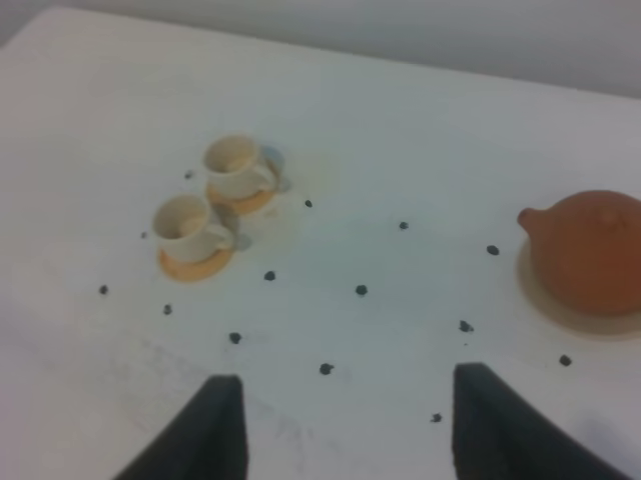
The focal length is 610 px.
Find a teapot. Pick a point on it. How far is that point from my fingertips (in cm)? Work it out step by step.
Where the fingertips would meet: at (335, 392), depth ≈ 12.0 cm
Teapot: at (596, 250), depth ≈ 39.4 cm
Forward = object depth - fingertip depth = 39.4 - 12.0 = 27.4 cm
Right of the fingertips ≈ 17.2 cm
Down from the fingertips ≈ -2.4 cm
Total distance = √(forward² + right² + down²) = √(27.4² + 17.2² + (-2.4)²) = 32.4 cm
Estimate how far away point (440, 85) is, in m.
0.61
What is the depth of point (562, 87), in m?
0.57
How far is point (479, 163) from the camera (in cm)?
54.2
